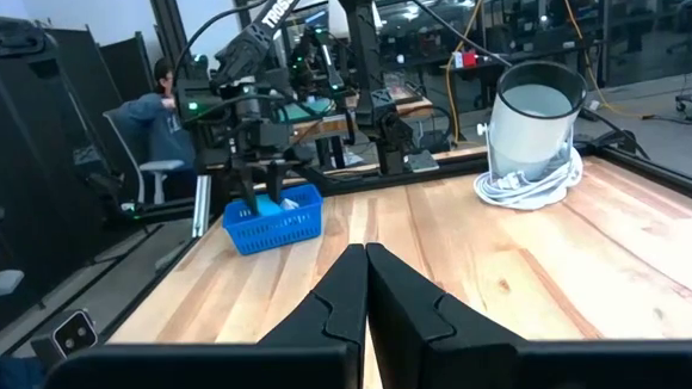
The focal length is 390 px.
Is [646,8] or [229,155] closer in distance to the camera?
[229,155]

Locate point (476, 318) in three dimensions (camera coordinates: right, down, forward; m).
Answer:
(0.022, 0.021, 0.065)

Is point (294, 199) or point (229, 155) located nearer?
point (229, 155)

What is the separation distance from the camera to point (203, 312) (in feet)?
1.500

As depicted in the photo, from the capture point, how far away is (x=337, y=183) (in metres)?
0.769

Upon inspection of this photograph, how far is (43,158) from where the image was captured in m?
2.498

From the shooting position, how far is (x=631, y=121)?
374.9 cm

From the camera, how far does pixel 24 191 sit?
232.4 cm

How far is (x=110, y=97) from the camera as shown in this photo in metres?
3.230

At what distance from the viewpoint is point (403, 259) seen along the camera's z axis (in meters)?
0.495

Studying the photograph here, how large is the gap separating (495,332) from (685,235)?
51.4cm

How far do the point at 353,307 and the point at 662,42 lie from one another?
18.960 ft

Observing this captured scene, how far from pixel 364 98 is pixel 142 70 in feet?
10.864

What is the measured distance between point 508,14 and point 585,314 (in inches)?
193.78

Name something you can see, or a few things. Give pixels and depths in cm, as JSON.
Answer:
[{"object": "white lamp", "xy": [533, 118], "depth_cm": 49.7}]

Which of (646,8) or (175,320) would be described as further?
(646,8)

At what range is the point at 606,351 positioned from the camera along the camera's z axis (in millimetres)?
35

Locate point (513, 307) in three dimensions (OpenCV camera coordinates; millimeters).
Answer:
(161, 108, 373)
